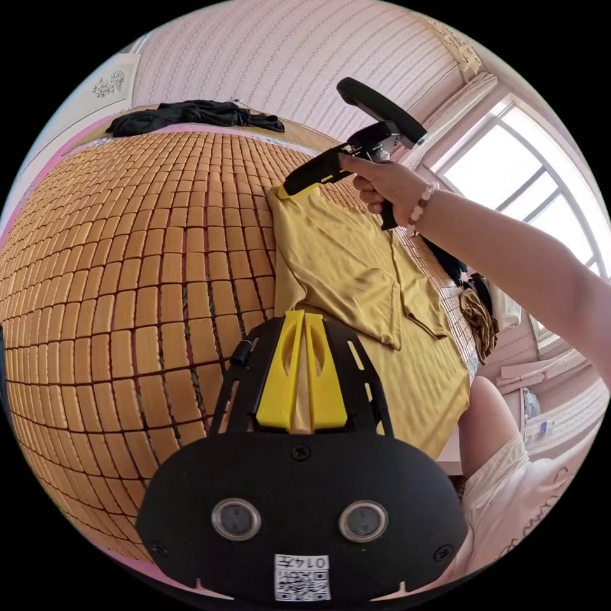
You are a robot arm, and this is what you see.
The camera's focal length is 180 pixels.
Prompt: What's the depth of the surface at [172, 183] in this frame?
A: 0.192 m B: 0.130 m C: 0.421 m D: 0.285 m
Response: A

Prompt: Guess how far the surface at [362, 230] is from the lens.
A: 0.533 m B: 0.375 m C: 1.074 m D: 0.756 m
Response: B

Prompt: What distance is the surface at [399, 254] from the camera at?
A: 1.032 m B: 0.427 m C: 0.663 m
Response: B

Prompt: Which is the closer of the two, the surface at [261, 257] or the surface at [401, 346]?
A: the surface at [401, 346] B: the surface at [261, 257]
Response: B

